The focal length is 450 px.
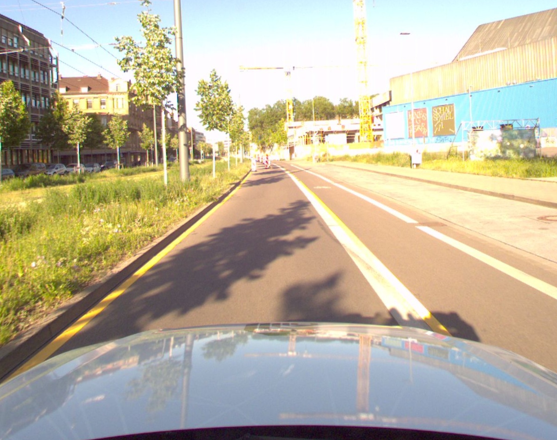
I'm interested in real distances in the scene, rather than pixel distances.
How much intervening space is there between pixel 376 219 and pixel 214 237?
3.99 m

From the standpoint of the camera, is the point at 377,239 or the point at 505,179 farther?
the point at 505,179

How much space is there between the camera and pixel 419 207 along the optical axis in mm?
12359

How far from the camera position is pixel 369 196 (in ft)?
51.5

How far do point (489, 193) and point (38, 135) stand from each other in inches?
2107

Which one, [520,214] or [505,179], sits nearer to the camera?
[520,214]

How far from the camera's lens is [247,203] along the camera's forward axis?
1425 cm

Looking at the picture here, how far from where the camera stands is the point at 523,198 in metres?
12.3

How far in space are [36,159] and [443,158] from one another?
59200 millimetres

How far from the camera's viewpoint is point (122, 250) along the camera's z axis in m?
6.84

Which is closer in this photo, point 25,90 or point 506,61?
point 25,90

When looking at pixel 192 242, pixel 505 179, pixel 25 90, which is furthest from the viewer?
pixel 25 90

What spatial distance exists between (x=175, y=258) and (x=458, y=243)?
4592 mm

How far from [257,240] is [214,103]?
1759 cm

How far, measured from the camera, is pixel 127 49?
12.6m

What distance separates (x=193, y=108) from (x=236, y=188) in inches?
270

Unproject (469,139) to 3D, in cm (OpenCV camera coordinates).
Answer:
(1202, -504, 2814)

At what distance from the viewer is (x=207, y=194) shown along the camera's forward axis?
14.1 meters

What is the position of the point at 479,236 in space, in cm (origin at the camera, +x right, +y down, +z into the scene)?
(356, 27, 817)

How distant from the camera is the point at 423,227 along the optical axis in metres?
9.43

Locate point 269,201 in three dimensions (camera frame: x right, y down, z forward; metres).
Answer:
(-0.33, -0.64, 14.65)

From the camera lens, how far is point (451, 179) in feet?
60.7

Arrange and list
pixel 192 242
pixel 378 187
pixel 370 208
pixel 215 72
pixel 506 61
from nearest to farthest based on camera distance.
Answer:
1. pixel 192 242
2. pixel 370 208
3. pixel 378 187
4. pixel 215 72
5. pixel 506 61
